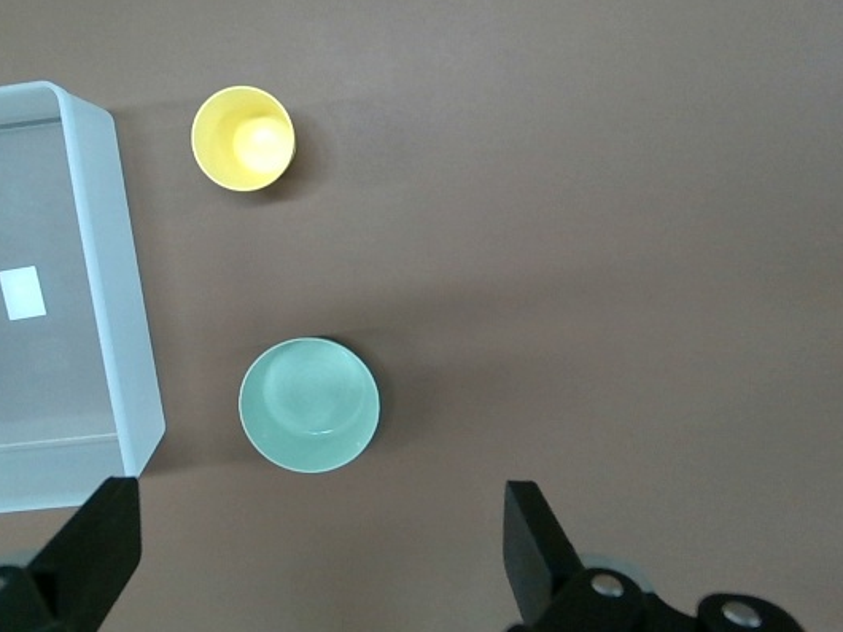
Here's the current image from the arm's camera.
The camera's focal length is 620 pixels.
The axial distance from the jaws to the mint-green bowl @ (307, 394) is 0.402 m.
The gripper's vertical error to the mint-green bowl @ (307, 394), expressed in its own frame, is 0.101 m down.
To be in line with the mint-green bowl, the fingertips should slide 0.043 m left.
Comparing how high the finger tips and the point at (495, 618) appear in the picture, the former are higher.
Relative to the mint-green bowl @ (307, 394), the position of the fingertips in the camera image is lower.
